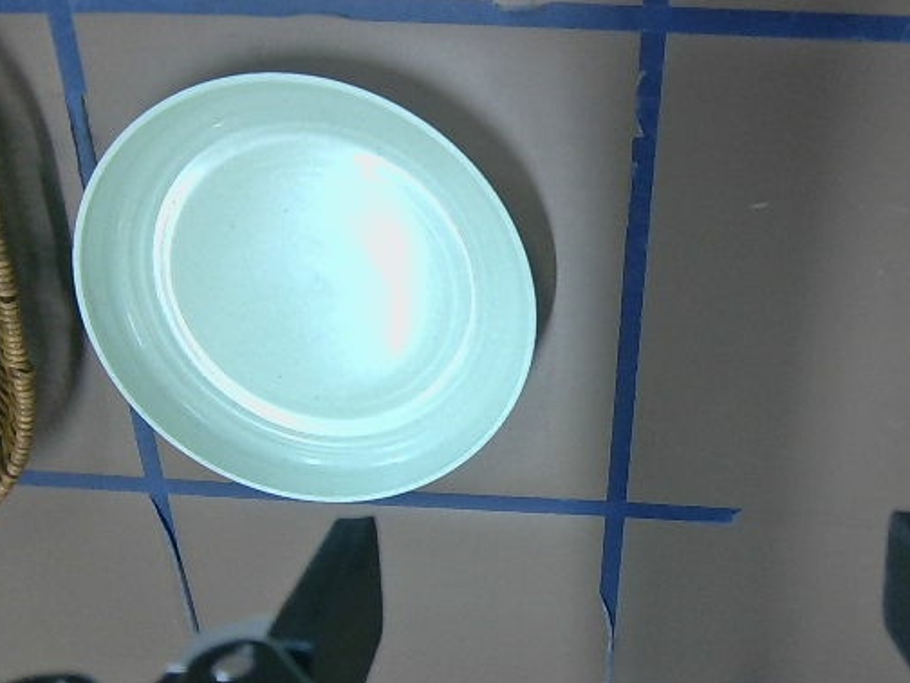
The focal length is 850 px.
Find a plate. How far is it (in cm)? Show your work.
Pixel: (306, 290)
Edges: (101, 160), (507, 414)
Span in the image = sqrt((507 - 101)^2 + (414 - 160)^2) = 479 px
True span ≈ 19.3 cm
Depth = focal length * true span / span in the image = 850 * 19.3 / 479 = 34.2 cm
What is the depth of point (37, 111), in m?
0.350
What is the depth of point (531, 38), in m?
0.331
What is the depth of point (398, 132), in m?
0.333
